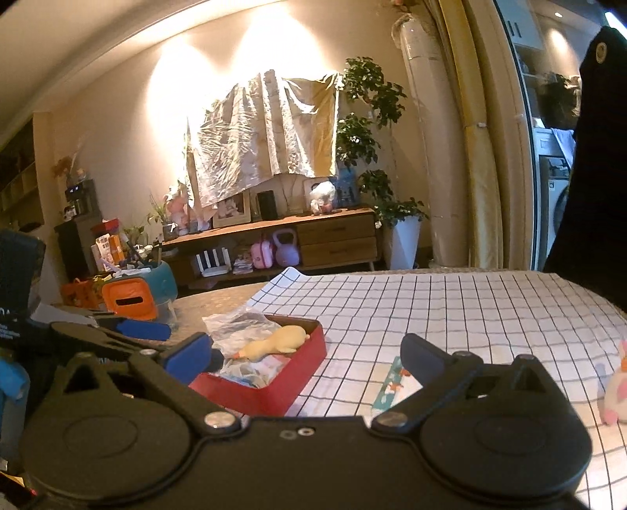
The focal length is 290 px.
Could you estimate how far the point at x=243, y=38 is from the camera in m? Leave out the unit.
1.72
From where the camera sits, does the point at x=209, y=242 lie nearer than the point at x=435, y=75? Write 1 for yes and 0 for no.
0
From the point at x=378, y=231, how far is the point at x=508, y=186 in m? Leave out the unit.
0.92
